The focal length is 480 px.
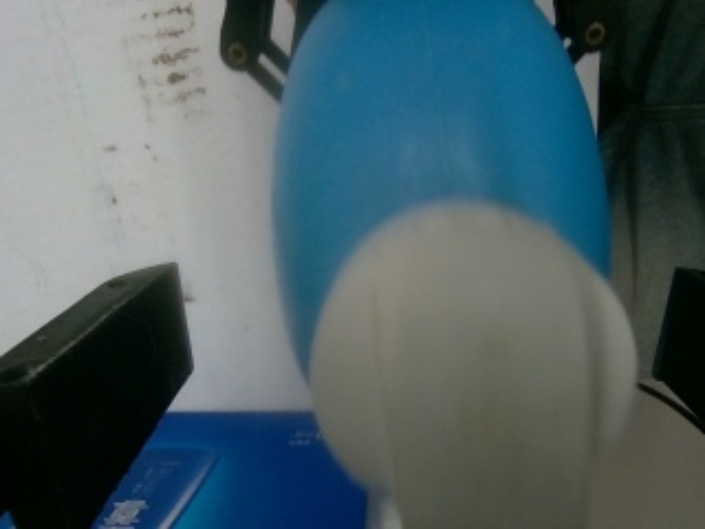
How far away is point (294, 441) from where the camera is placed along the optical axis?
0.299 meters

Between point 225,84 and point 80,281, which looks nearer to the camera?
point 225,84

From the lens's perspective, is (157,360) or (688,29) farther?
(688,29)

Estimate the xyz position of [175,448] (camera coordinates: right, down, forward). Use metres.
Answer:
(-0.110, 0.114, 0.300)

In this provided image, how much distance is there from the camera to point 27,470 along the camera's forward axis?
2.51 inches

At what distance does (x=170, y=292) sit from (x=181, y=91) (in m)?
0.226

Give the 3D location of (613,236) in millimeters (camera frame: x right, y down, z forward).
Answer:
(221, -23, 395)

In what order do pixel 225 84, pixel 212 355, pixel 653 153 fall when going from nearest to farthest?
pixel 225 84 < pixel 212 355 < pixel 653 153

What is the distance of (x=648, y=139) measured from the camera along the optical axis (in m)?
0.381

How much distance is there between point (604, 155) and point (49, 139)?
1.395 feet

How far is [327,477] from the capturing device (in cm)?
26.5

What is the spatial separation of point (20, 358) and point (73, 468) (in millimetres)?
17

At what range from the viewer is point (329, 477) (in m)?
0.265

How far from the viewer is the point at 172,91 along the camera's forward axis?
28.2 cm

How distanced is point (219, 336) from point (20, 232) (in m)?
0.143

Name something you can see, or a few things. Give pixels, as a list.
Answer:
- white cap (468, 353)

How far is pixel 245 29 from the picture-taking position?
0.129m

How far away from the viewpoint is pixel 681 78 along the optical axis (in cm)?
35.2
